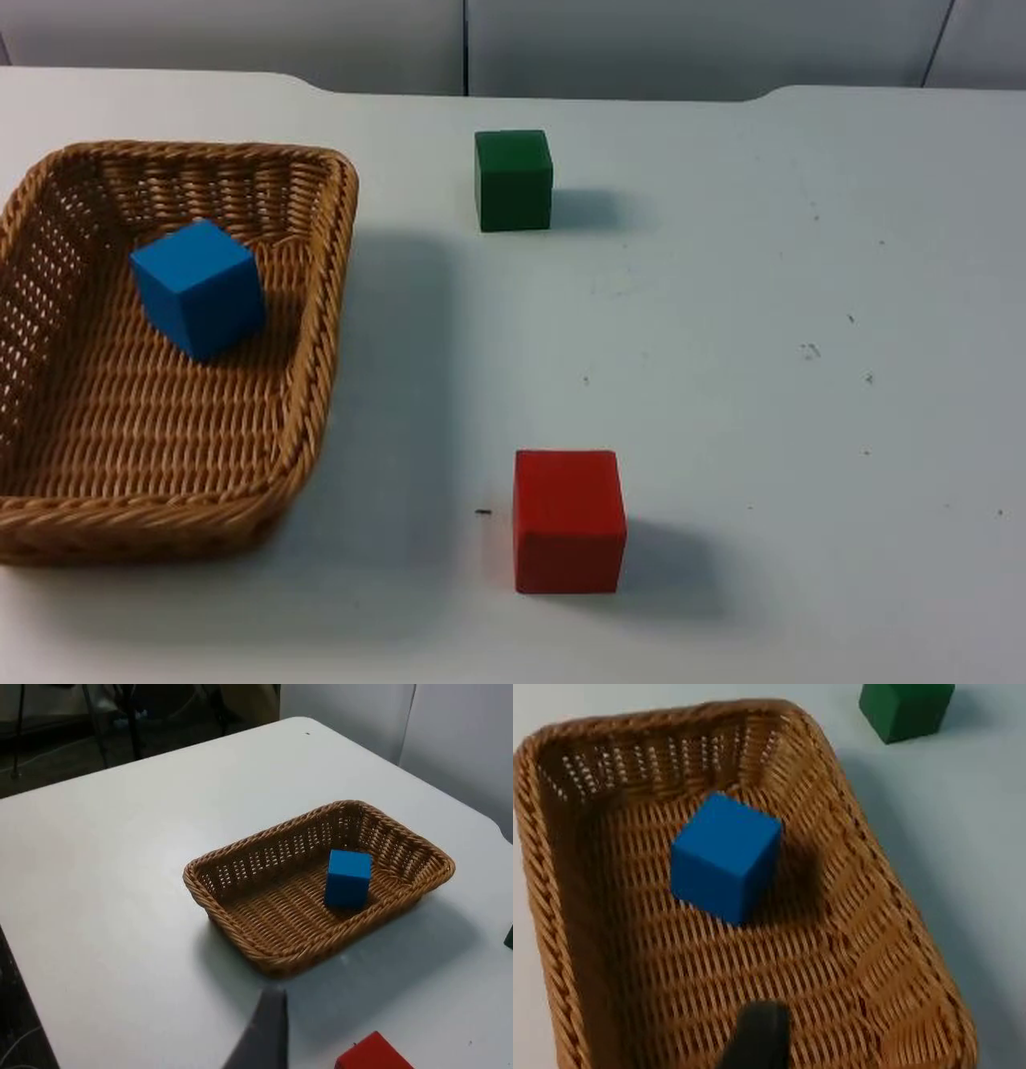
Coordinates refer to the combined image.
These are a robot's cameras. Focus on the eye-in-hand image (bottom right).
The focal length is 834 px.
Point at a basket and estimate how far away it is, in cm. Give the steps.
Position in the image: (891, 923)
Endpoints: (540, 955), (903, 891)
Size in pixels = √((903 - 540)² + (955 - 891)²) = 369 px
Actual size ≈ 20.0 cm
Distance from the camera = focal length × actual size / size in pixels = 834 × 20.0 / 369 = 45.2 cm
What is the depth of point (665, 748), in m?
0.563
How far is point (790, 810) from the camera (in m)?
0.576
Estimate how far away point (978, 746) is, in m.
0.668
